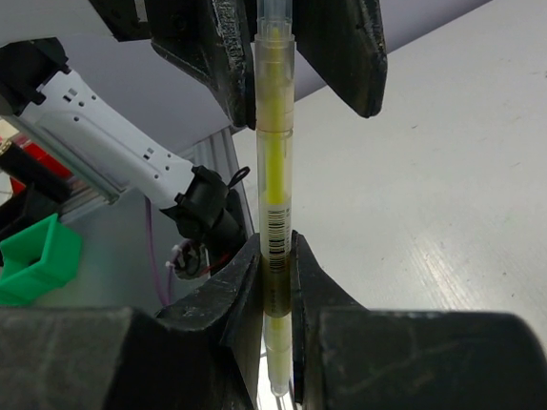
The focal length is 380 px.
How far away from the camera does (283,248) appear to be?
0.378 ft

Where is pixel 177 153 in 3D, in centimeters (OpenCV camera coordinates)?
(-21.3, -11.6, 84.3)

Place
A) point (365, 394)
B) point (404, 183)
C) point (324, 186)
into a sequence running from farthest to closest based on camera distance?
point (324, 186)
point (404, 183)
point (365, 394)

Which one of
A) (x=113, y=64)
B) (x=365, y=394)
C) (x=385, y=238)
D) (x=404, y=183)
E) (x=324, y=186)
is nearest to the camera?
(x=365, y=394)

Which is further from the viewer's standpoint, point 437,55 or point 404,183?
point 437,55

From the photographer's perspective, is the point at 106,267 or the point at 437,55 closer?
the point at 437,55

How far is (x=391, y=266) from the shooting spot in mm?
483

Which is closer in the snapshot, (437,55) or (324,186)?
(324,186)

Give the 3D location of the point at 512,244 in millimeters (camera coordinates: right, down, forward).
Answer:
(285, 47, 432)

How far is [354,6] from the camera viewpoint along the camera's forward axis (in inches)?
3.13

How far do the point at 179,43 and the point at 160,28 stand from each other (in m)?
0.01

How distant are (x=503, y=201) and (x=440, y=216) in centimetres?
7.9

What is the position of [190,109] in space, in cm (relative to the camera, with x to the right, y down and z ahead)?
(-17.1, -19.7, 77.2)

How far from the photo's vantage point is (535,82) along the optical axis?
1.793 ft

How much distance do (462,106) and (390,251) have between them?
278mm

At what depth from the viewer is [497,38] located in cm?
63.2

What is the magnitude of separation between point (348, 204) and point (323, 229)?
5.4 cm

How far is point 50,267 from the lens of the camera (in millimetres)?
697

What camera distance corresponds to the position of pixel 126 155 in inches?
17.99

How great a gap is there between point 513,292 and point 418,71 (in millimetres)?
435

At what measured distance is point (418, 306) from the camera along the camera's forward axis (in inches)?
17.31

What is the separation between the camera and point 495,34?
641mm

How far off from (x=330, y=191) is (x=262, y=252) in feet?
1.62
